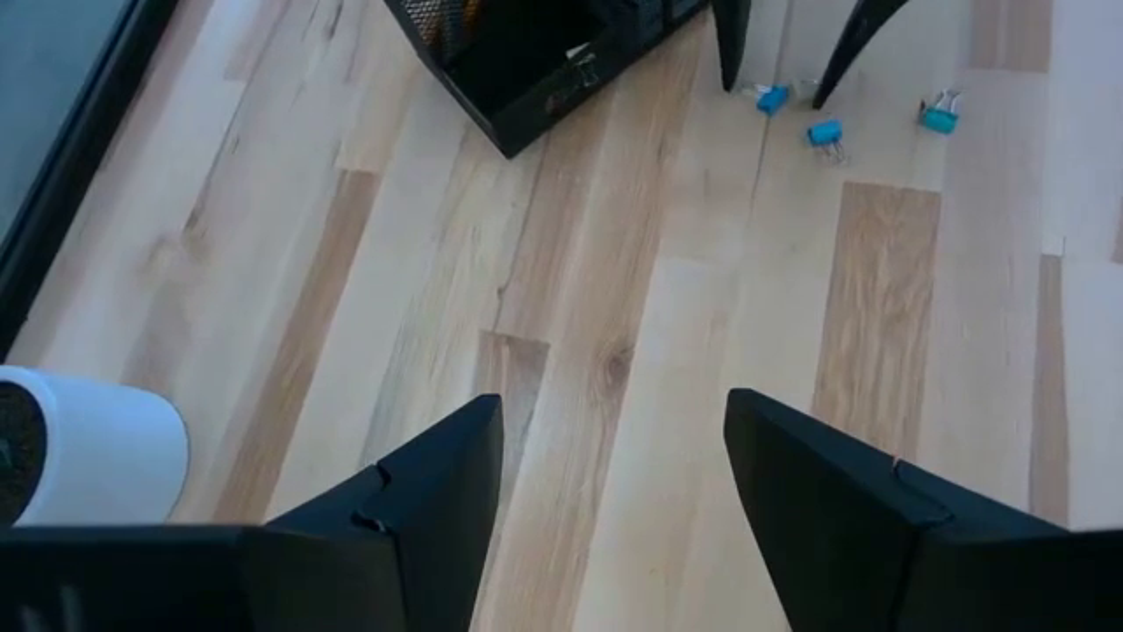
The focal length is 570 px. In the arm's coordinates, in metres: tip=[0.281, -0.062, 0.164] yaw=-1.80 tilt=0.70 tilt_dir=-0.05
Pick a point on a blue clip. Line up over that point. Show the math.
Blue clip: pixel (774, 99)
Going straight down, the gripper lands at: (644, 479)
Error right in the image ≈ 0.082 m
Error up in the image ≈ 0.199 m
Image right, in the arm's axes = (cos(yaw), sin(yaw)) = (cos(-1.80), sin(-1.80)) = (-0.227, -0.974)
Image up, in the arm's axes = (-sin(yaw), cos(yaw)) = (0.974, -0.227)
Move = error right × image right + error up × image up = 0.082 × (-0.227, -0.974) + 0.199 × (0.974, -0.227) = (0.175, -0.125) m
New position = tip + move = (0.281, -0.062) + (0.175, -0.125) = (0.456, -0.187) m
Length of the move = √(0.175² + (-0.125)²) = 0.215 m
Already lined up (within 0.02 m)? 0.215 ≥ 0.02, so no
